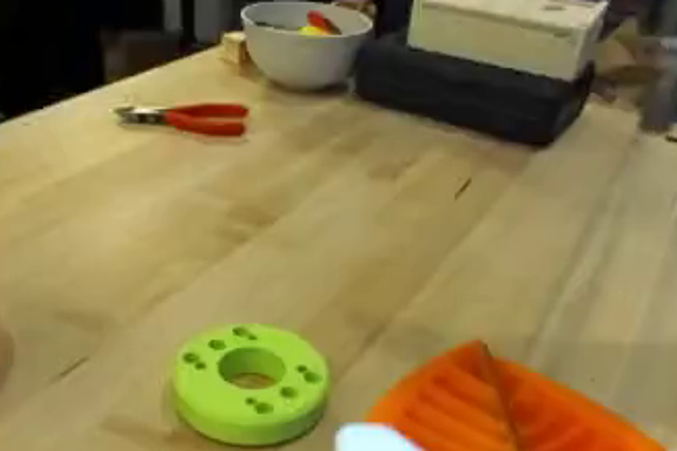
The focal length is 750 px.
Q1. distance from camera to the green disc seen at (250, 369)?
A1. Roughly 17.3 inches from the viewpoint.

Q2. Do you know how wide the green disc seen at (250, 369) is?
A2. It's about 3.3 inches across.

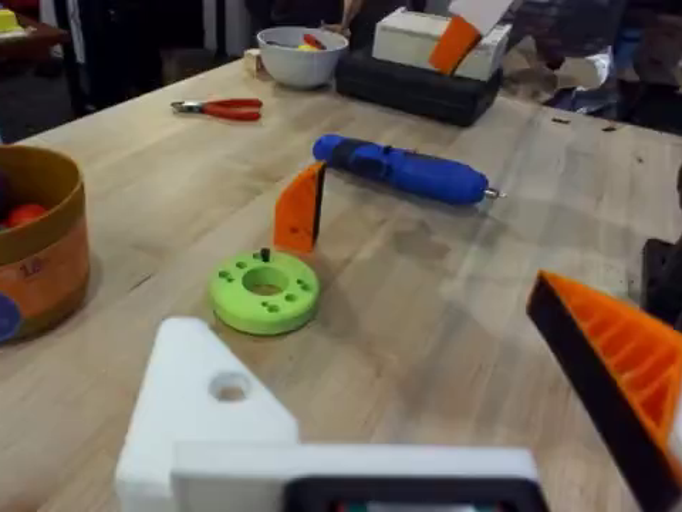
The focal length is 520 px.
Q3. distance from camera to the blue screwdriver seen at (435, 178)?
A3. Roughly 22.2 inches from the viewpoint.

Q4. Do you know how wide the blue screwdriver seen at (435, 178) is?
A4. It's about 1.7 inches across.

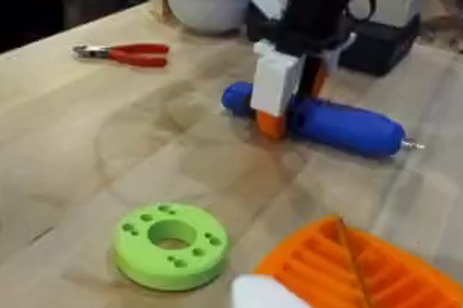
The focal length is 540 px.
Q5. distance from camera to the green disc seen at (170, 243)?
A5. Roughly 17.2 inches from the viewpoint.

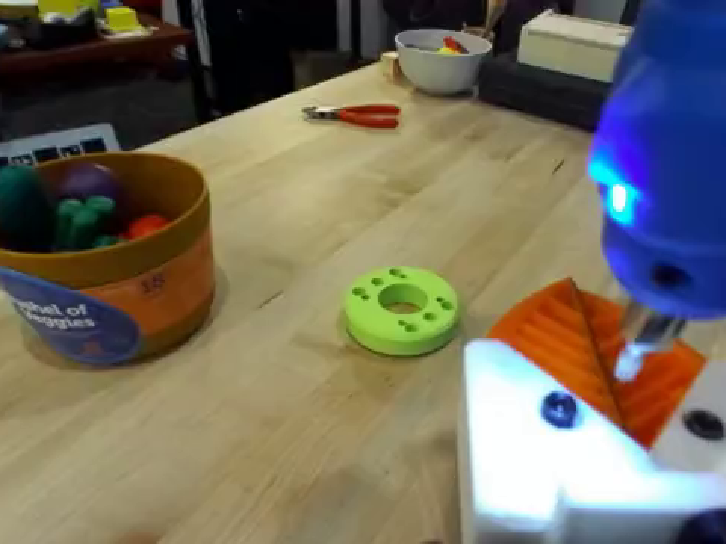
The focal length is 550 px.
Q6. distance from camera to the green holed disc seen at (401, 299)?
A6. Roughly 17.3 inches from the viewpoint.

